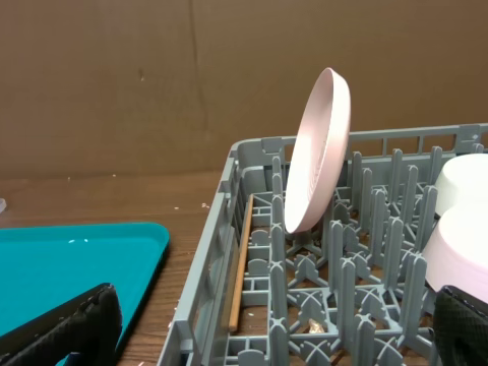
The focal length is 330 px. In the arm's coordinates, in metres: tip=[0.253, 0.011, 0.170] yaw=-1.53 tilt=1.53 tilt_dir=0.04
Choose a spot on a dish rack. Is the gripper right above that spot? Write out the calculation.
Dish rack: pixel (363, 298)
Going straight down, the gripper lands: below the picture
Error right in the picture ≈ 0.070 m
Error up in the picture ≈ 0.158 m
Picture right, in the arm's axes = (cos(yaw), sin(yaw)) = (cos(-1.53), sin(-1.53)) = (0.041, -0.999)
Picture up, in the arm's axes = (-sin(yaw), cos(yaw)) = (0.999, 0.041)
Move = error right · picture right + error up · picture up = 0.070 · (0.041, -0.999) + 0.158 · (0.999, 0.041) = (0.161, -0.063) m
New position = tip + move = (0.253, 0.011) + (0.161, -0.063) = (0.414, -0.052) m
Distance to move = √(0.161² + (-0.063)²) = 0.173 m
Lined up (within 0.02 m)? 0.173 ≥ 0.02, so no
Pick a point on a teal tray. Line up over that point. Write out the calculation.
Teal tray: pixel (24, 268)
Going straight down, the gripper lands: below the picture
Error right in the picture ≈ -0.326 m
Error up in the picture ≈ 0.241 m
Picture right, in the arm's axes = (cos(yaw), sin(yaw)) = (cos(-1.53), sin(-1.53)) = (0.041, -0.999)
Picture up, in the arm's axes = (-sin(yaw), cos(yaw)) = (0.999, 0.041)
Move = error right · picture right + error up · picture up = -0.326 · (0.041, -0.999) + 0.241 · (0.999, 0.041) = (0.227, 0.336) m
New position = tip + move = (0.253, 0.011) + (0.227, 0.336) = (0.480, 0.347) m
Distance to move = √(0.227² + 0.336²) = 0.405 m
Lined up before moving (within 0.02 m)? 0.405 ≥ 0.02, so no
